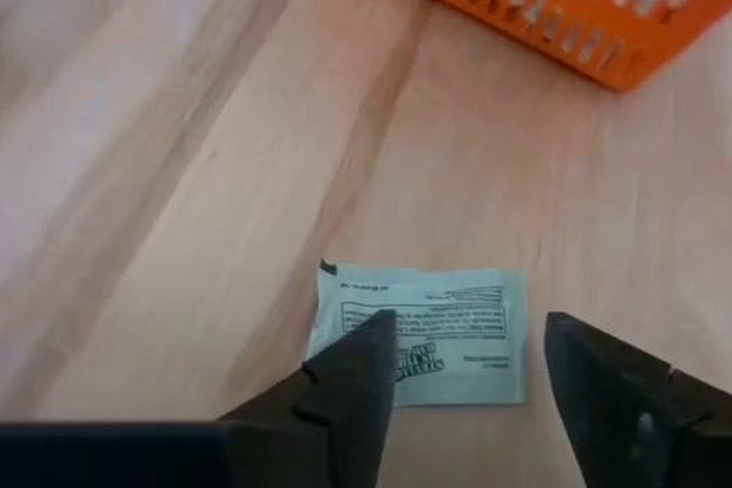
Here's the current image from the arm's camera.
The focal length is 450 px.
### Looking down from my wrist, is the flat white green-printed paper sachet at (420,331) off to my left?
yes

